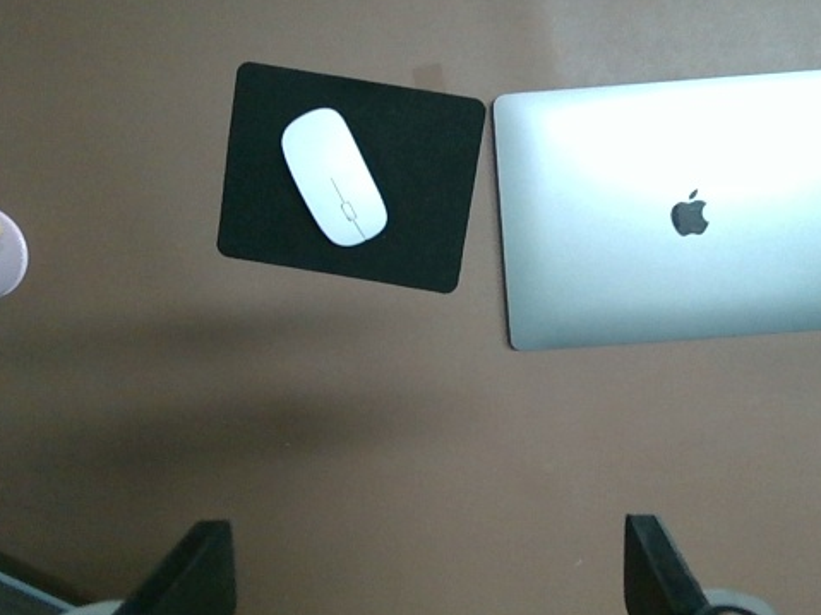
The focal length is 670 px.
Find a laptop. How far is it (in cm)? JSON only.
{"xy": [688, 209], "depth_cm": 53.8}
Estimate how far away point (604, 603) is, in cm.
59.3
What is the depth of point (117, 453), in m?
0.59
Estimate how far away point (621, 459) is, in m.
0.57
